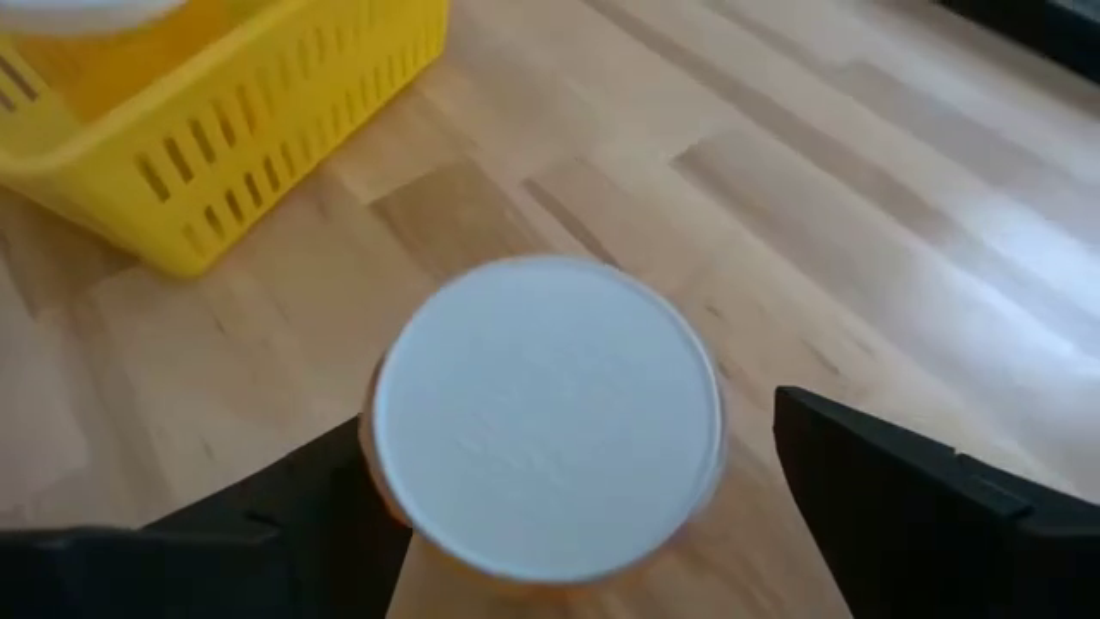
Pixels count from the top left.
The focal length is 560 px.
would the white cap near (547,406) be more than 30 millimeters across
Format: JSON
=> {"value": true}
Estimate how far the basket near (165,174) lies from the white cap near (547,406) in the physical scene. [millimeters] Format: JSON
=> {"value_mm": 108}
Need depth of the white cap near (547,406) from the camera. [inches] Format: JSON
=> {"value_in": 2.7}
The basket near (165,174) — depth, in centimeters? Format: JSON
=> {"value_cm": 12.1}
